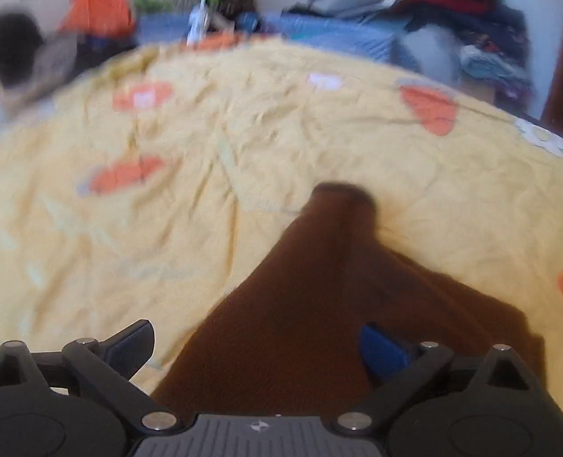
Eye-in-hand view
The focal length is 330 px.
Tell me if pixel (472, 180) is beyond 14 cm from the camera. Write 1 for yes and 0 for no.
1
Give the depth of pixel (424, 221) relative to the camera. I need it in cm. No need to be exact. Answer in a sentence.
Pixel (424, 221) sits 24 cm from the camera.
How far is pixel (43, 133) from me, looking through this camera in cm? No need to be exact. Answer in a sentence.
The estimated depth of pixel (43, 133) from the camera is 36 cm.
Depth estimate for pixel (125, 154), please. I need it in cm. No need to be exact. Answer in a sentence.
The picture puts pixel (125, 154) at a depth of 30 cm.
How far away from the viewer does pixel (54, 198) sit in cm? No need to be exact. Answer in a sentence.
The z-distance from the camera to pixel (54, 198) is 26 cm.
